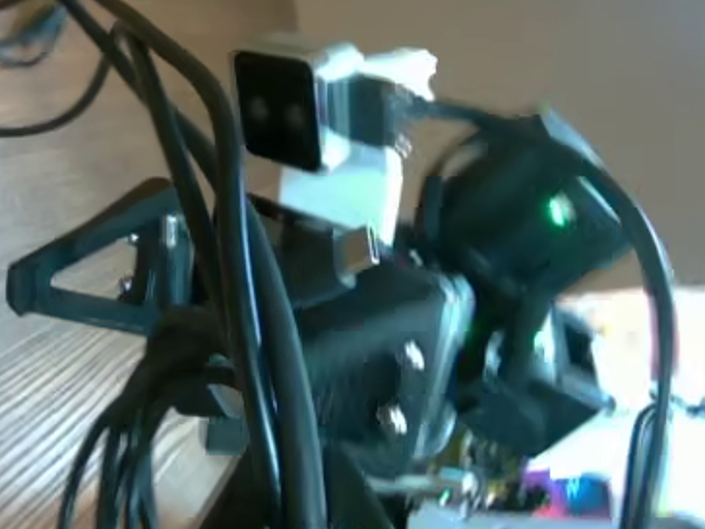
the depth at point [97, 219]? 0.217 metres
Point [53, 272] and point [574, 198]: which of them is farther from the lens? Point [574, 198]
How far back from the lens is point [357, 241]? 0.200 metres
Tell me the distance from the camera to point [241, 293]. 0.089 metres
depth from camera for point [663, 119] 0.840 metres
If I'm looking through this camera, how far away is point [432, 400]? 0.193 metres
How far is point [574, 198] away from point [53, 272]? 0.194 metres
how far away is point [357, 241] from point [432, 400] 0.054 metres
